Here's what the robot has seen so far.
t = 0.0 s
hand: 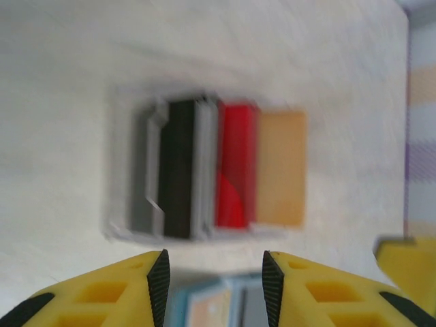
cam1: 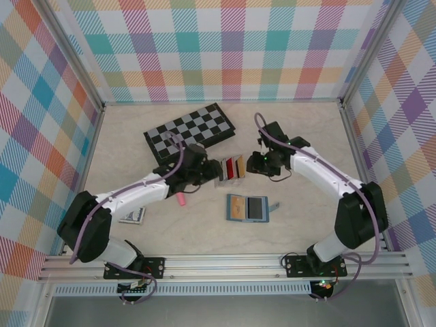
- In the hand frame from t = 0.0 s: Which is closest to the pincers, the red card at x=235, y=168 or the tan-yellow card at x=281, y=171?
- the red card
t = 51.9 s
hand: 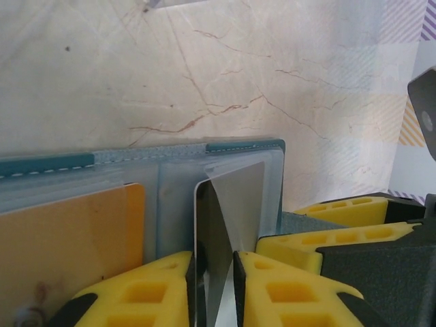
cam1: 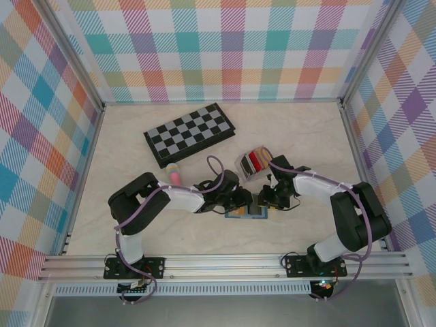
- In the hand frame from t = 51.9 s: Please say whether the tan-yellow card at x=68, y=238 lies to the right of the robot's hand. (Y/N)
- N
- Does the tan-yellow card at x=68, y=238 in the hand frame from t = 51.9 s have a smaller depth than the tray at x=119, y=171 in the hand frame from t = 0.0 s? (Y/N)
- Y
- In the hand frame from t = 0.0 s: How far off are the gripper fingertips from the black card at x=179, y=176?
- 81 mm
